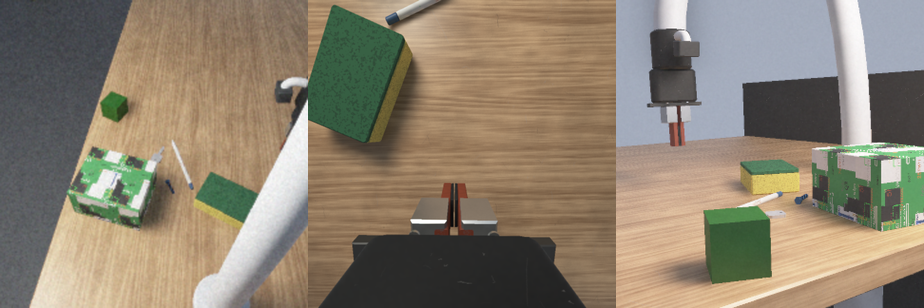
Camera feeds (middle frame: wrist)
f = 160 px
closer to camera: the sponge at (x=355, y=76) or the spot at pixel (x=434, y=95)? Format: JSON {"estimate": "sponge at (x=355, y=76)"}
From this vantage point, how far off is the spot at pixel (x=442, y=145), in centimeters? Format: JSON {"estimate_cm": 20.1}
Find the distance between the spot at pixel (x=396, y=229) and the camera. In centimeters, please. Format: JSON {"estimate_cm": 21.1}
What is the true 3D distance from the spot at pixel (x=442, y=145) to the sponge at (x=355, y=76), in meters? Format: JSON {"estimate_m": 0.113}
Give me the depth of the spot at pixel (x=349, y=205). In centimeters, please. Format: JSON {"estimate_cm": 20.5}
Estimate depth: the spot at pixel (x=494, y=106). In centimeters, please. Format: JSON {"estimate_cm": 19.9}
